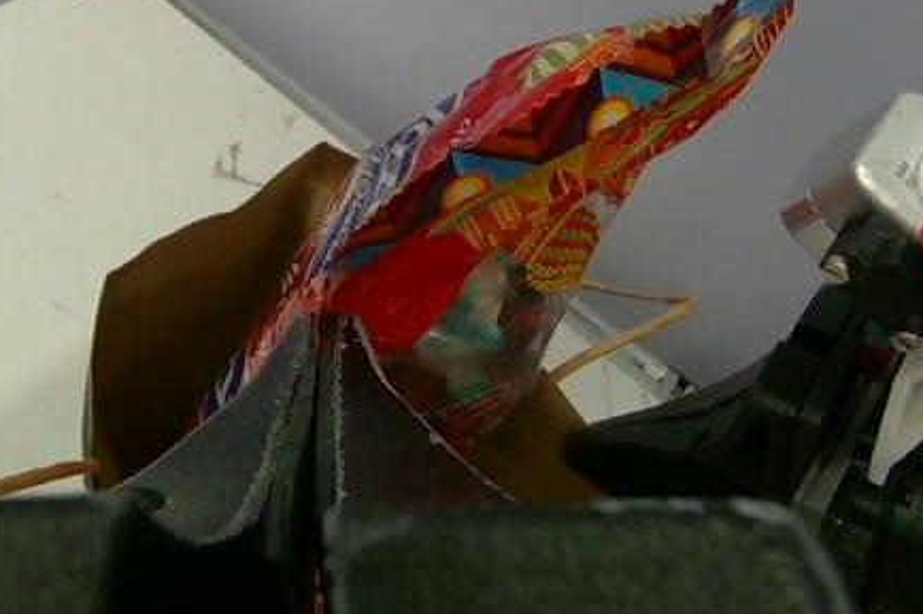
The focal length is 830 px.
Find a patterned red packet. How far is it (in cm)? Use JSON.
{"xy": [458, 236], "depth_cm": 13.9}
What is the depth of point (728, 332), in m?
0.634
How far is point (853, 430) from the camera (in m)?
0.195
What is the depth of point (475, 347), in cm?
16.2
